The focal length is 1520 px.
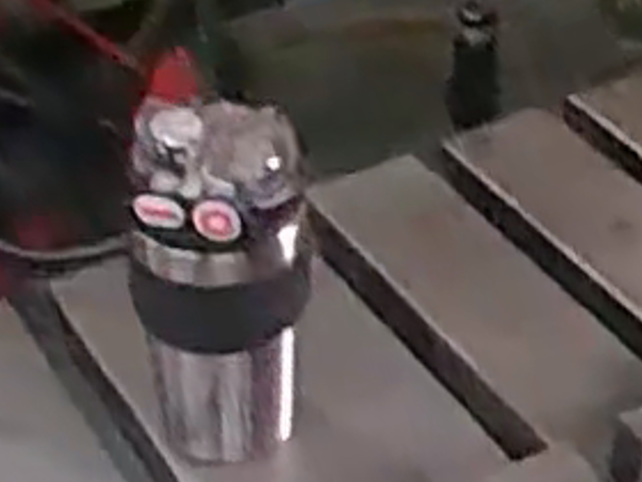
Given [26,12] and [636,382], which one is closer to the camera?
[636,382]

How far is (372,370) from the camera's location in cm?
78.1

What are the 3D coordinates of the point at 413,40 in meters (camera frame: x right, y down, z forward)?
(0.129, -0.279, 2.117)

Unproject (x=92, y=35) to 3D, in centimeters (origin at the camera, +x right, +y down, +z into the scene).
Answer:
(-30.1, -27.1, 199.9)

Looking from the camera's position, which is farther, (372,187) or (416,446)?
(372,187)

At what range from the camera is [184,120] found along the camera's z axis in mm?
633

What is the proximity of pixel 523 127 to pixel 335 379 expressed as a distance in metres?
0.222

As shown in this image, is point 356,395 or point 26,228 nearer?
point 356,395

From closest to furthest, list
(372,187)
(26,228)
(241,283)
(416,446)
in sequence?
(241,283) < (416,446) < (372,187) < (26,228)

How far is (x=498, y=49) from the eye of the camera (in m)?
2.124

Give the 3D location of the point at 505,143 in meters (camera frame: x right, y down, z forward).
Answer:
(0.109, -0.058, 0.899)

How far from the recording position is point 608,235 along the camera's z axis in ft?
2.890

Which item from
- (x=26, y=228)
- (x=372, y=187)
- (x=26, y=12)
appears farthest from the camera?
(x=26, y=228)

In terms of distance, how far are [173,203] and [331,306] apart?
0.658 feet

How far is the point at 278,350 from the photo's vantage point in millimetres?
707

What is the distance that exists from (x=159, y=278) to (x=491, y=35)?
1.502 metres

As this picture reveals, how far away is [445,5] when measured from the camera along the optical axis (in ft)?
6.786

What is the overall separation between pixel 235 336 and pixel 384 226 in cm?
22.4

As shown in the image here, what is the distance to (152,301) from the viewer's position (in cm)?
68.7

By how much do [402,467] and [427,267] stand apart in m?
0.189

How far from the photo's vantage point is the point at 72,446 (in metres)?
0.735

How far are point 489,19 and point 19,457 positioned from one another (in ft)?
4.839

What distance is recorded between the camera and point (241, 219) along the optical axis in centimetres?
63.0
